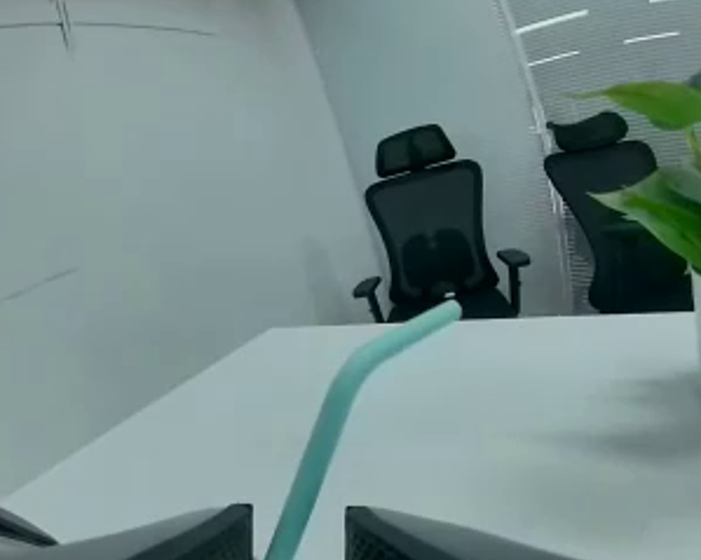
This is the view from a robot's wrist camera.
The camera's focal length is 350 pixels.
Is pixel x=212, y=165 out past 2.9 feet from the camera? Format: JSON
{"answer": true}
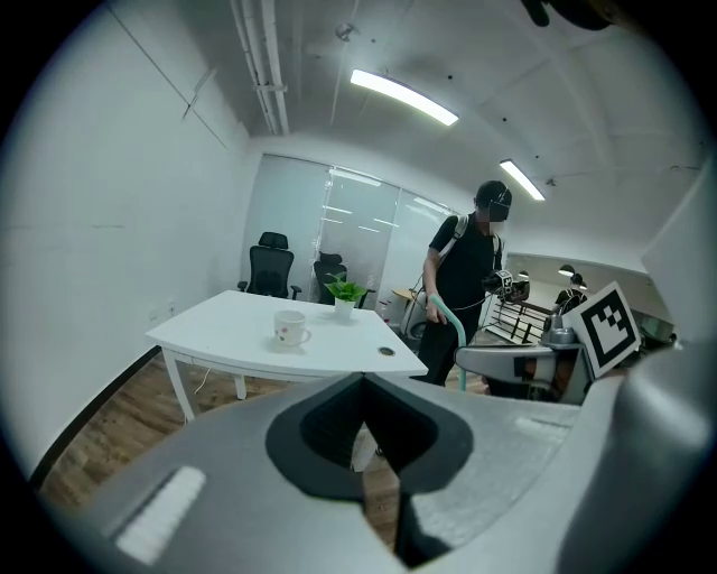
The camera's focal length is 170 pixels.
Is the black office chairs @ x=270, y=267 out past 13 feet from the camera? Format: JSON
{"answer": false}
